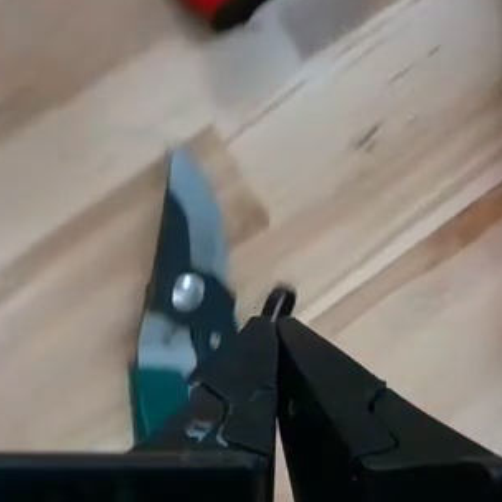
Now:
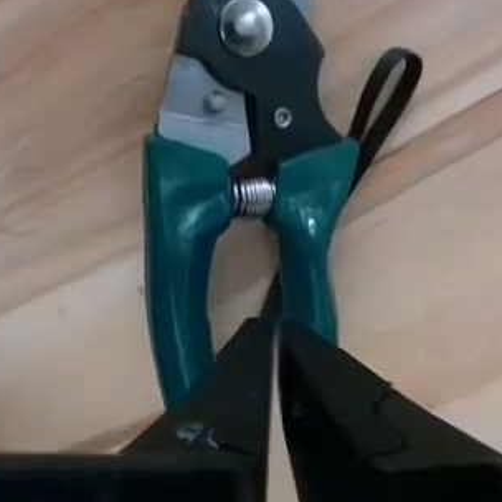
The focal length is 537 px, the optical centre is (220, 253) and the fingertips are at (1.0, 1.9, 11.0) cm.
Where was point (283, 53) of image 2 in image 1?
[211, 301]
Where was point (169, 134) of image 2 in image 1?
[145, 358]
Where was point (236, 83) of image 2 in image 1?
[184, 320]
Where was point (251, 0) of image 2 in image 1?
[190, 276]
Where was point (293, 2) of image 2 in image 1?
[214, 273]
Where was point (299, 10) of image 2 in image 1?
[217, 278]
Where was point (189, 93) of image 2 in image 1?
[155, 331]
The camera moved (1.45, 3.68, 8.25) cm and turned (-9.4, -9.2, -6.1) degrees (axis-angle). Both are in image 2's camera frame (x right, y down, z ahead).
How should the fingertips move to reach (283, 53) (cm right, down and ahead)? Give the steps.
In image 1: (211, 301)
Lens distortion: small
Corrected for the turn = (211, 301) rotated by (9.4, 9.2, 6.1) degrees = (297, 216)
Disparity in y = 216 - 53 = 163 px
Pixels from centre = 216 - 253 = -37 px
Depth = (focal length · move down - pixels from centre · move ahead) / disparity = (537 · 3.68 - (-37) · 8.25) / 163 = (1976.16 - (-305.25)) / 163 = 2281.41 / 163 = 14.0 cm
Right of the camera = (x - centre x) · depth / focal length = (283 - 220) · 14.0 / 537 = 1.6 cm
Down from the camera = (y - centre y) · depth / focal length = (53 - 253) · 14.0 / 537 = -5.2 cm
Offset = (right, down, depth) - fingertips = (1.6, -5.2, 14.0) - (1.0, 1.9, 11.0) = (0.6, -7.1, 3.0) cm
Between the fingers? no
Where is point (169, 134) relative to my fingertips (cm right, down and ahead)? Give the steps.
In image 1: (145, 358)
Lens distortion: small
Corrected for the turn = (145, 358) rotated by (9.4, 9.2, 6.1) degrees = (226, 264)
Disparity in y = 264 - 134 = 130 px
Pixels from centre = 264 - 253 = 11 px
Depth = (focal length · move down - pixels from centre · move ahead) / disparity = (537 · 3.68 - 11 · 8.25) / 130 = (1976.16 - 90.75) / 130 = 1885.41 / 130 = 14.5 cm
Right of the camera = (x - centre x) · depth / focal length = (169 - 220) · 14.5 / 537 = -1.4 cm
Down from the camera = (y - centre y) · depth / focal length = (134 - 253) · 14.5 / 537 = -3.2 cm
Offset = (right, down, depth) - fingertips = (-1.4, -3.2, 14.5) - (1.0, 1.9, 11.0) = (-2.4, -5.1, 3.5) cm
Between the fingers? no
